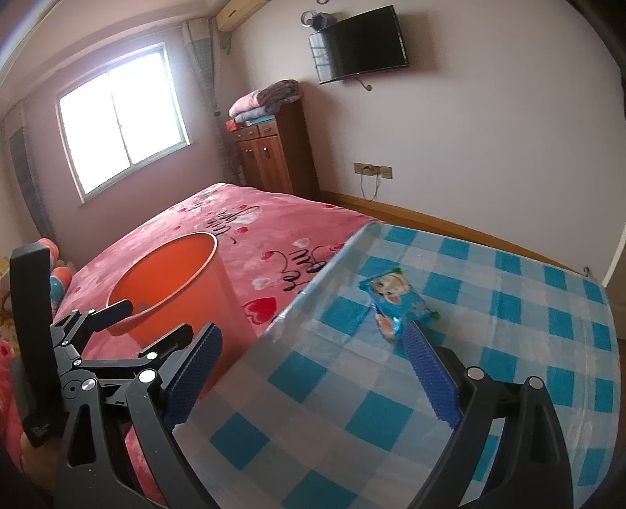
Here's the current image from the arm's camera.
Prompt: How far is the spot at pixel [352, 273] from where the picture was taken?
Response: roughly 399 millimetres

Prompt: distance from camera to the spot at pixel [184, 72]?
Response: roughly 1771 millimetres

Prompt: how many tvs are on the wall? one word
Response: one

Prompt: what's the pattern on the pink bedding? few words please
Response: hearts and dark swirly writing

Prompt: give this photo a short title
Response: gripper in a sunlit bedroom

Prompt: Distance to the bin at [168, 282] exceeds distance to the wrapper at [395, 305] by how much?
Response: roughly 112 millimetres

